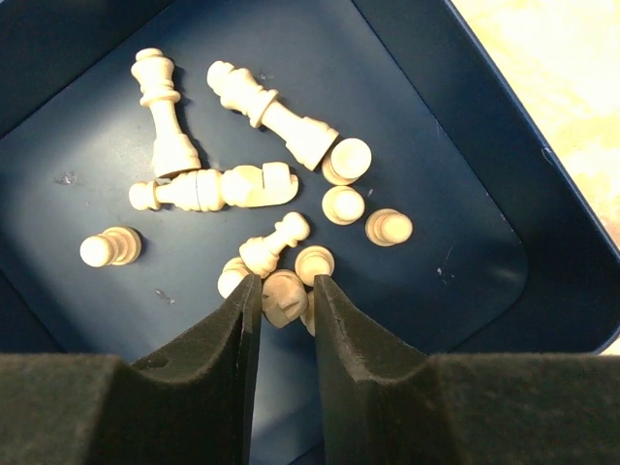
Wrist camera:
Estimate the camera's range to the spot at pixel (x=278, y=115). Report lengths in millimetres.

159 millimetres.

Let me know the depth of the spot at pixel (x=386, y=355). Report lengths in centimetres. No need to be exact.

8 centimetres.

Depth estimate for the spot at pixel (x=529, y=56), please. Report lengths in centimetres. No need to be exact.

18 centimetres.

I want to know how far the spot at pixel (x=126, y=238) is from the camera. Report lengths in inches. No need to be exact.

6 inches.

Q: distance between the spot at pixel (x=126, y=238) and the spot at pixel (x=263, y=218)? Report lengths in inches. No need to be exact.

2 inches.

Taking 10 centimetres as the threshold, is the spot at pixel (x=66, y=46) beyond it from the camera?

Yes.

